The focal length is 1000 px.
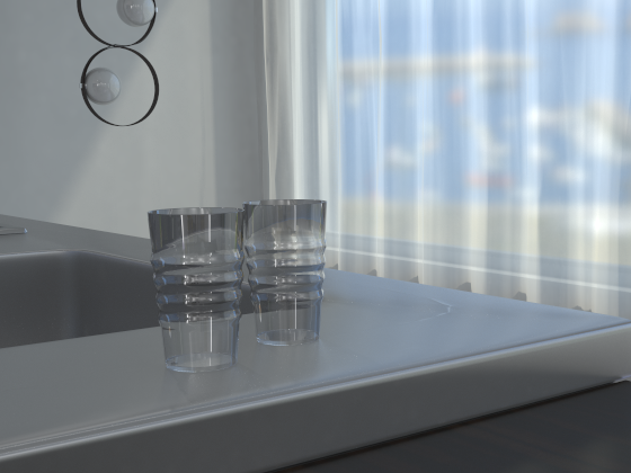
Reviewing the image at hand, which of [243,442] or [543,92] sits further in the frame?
[543,92]

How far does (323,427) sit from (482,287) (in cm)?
342

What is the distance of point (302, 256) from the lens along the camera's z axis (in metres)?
0.83

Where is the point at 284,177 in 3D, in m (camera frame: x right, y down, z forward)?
(-0.16, -0.31, 5.30)

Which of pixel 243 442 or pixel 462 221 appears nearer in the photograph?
pixel 243 442

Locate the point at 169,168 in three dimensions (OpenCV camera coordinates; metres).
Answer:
(-0.76, -0.36, 5.34)

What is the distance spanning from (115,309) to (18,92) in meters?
3.60

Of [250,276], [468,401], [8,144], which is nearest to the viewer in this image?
[468,401]

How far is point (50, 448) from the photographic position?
604 mm

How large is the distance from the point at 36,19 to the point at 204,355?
447 cm

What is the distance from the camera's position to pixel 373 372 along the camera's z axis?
0.75 meters

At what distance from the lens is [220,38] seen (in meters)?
5.46

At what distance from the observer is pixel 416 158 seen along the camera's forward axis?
14.7ft

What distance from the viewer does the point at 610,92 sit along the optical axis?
347 centimetres

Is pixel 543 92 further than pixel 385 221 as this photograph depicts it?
No

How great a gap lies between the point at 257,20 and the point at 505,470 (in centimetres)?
497

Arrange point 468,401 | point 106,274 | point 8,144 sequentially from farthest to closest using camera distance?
point 8,144 > point 106,274 > point 468,401

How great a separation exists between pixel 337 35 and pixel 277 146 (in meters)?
0.78

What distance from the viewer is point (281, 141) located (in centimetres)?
529

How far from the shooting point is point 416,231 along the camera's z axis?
451 cm

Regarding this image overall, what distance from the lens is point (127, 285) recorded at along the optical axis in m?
1.50

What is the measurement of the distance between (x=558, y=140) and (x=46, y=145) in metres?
2.54

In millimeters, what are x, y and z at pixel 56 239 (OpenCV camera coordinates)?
(-443, 6, 1781)
